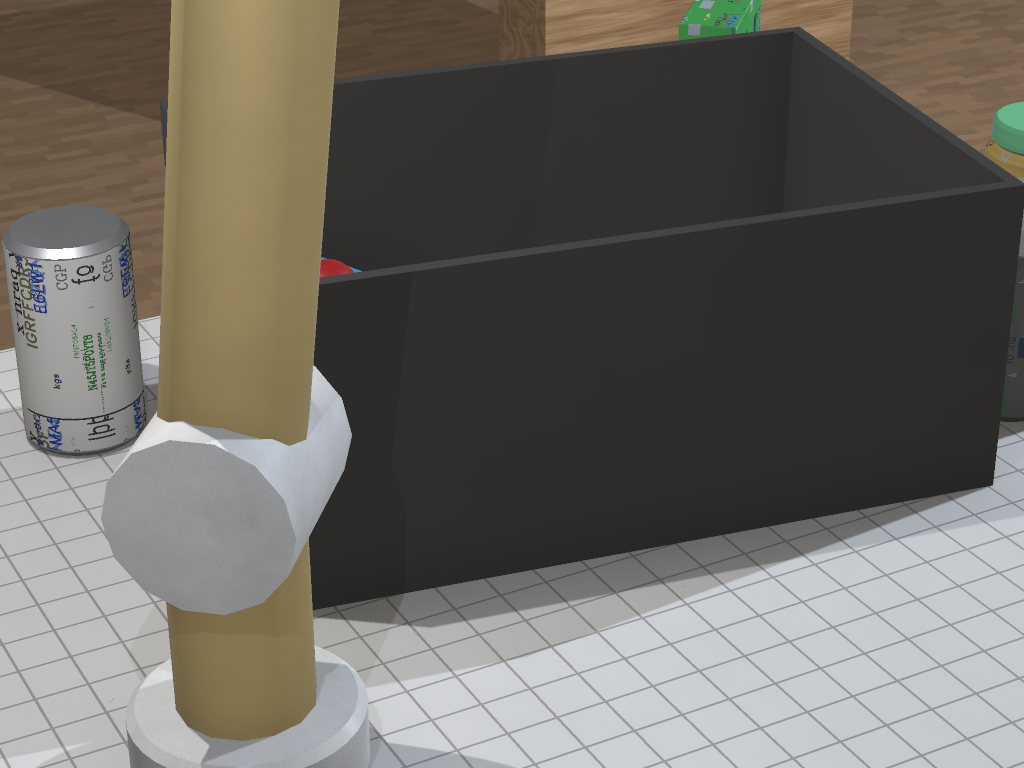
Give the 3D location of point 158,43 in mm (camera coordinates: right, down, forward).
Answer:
(-592, -570, 3692)

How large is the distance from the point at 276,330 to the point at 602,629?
287 mm

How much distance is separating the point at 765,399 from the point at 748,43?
28.6 centimetres

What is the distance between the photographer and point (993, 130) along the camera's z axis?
4.191 ft

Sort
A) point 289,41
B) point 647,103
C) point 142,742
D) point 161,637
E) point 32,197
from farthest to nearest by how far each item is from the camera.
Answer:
point 32,197 > point 647,103 > point 161,637 > point 142,742 > point 289,41

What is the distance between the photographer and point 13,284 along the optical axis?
3.783 feet

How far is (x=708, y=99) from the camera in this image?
1.293m

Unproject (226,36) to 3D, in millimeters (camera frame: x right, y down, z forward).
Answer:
(-99, -121, 765)

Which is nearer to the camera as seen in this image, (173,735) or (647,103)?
(173,735)

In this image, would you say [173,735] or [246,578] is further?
[173,735]

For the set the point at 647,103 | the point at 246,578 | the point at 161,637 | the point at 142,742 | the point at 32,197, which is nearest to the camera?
the point at 246,578

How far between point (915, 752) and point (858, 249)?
0.251 metres

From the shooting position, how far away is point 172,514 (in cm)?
84.5

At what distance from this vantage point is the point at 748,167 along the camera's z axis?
1.322 metres

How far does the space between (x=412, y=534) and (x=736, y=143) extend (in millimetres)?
381

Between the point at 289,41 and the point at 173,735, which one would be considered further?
the point at 173,735

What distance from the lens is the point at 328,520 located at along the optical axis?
1.036 meters

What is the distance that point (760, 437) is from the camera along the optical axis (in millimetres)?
1096

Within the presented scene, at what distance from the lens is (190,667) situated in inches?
35.35

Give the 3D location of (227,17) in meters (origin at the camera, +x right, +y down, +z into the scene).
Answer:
(-0.098, -0.127, 0.761)

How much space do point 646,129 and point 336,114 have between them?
188mm

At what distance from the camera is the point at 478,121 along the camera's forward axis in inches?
49.28

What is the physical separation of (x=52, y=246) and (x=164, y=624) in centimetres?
21.9
